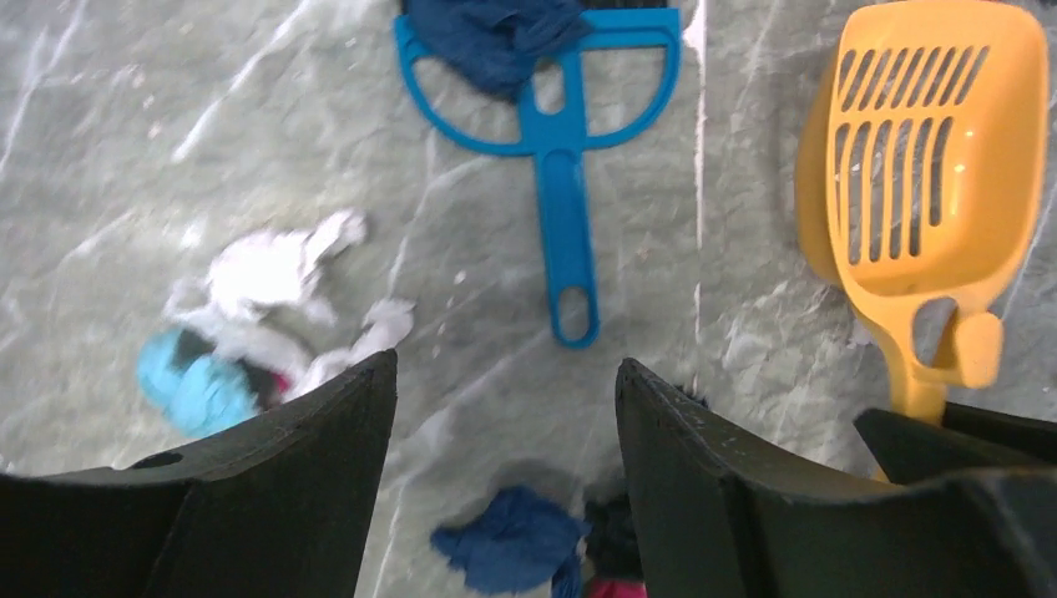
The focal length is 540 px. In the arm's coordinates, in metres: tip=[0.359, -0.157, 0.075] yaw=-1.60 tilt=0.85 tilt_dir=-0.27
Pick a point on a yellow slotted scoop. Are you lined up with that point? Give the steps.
Yellow slotted scoop: at (923, 140)
Spot straight below the gripper: (470, 336)
Offset right in the image ~ 0.182 m
Offset up in the image ~ 0.081 m
Image right, in the arm's axes = (cos(yaw), sin(yaw)) = (cos(-1.60), sin(-1.60)) = (-0.029, -1.000)
Image up, in the arm's axes = (-sin(yaw), cos(yaw)) = (1.000, -0.029)
Move = offset right * image right + offset up * image up = 0.182 * (-0.029, -1.000) + 0.081 * (1.000, -0.029) = (0.076, -0.184) m
Target = tip + move = (0.359, -0.157) + (0.076, -0.184) = (0.435, -0.341) m
Length of the move = sqrt(0.076**2 + (-0.184)**2) = 0.199 m
Lined up (within 0.02 m)? 0.199 >= 0.02, so no
